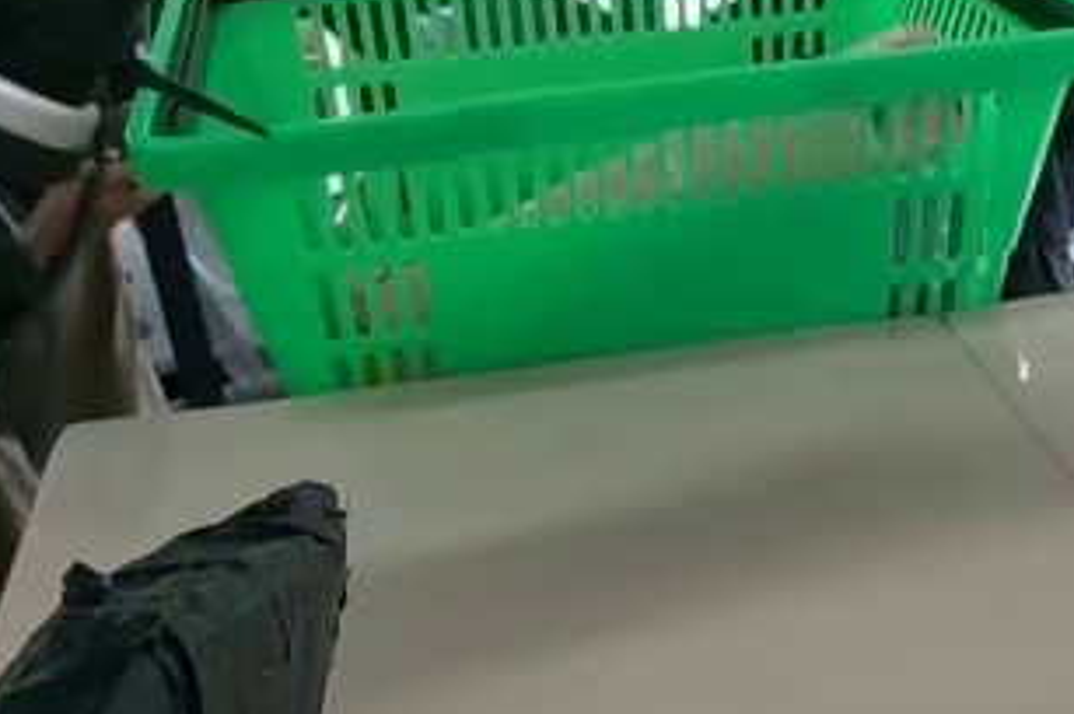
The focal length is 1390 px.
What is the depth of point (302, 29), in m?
0.76
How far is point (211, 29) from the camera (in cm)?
70.7
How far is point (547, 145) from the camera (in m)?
0.53
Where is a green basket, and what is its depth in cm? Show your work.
Position in the image: (578, 138)
Edge pixels: (157, 187), (1065, 89)
Apparent size = √((1065 − 157)² + (187 − 89)²) = 913 px
Actual size ≈ 36.6 cm
Depth = focal length × actual size / apparent size = 1390 × 36.6 / 913 = 55.7 cm
